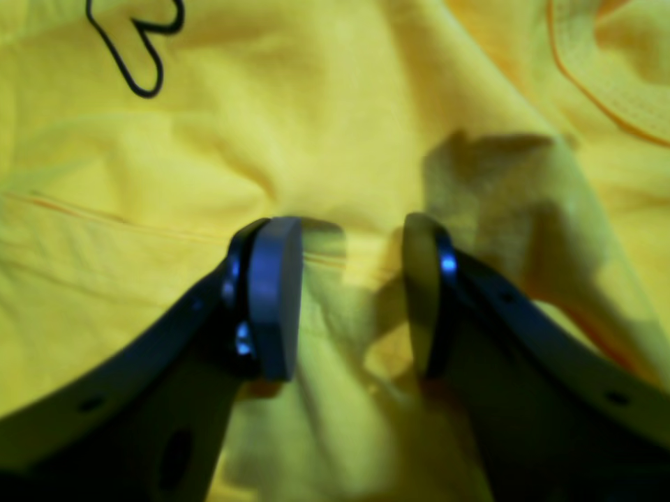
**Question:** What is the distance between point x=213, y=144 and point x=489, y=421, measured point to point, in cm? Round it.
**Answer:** 13 centimetres

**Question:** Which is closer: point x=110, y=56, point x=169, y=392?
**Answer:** point x=169, y=392

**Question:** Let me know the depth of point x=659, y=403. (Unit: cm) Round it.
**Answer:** 5 centimetres

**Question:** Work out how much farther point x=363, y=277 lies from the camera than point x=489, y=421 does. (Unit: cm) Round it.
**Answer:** 5 centimetres

